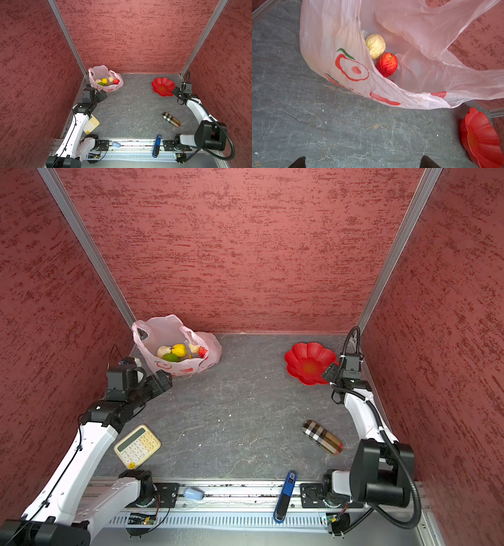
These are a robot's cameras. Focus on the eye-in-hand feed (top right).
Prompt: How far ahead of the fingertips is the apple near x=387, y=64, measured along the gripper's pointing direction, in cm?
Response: I'd say 30.7 cm.

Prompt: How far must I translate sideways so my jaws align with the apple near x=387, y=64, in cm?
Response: Roughly 8.1 cm right for the apple near x=387, y=64.

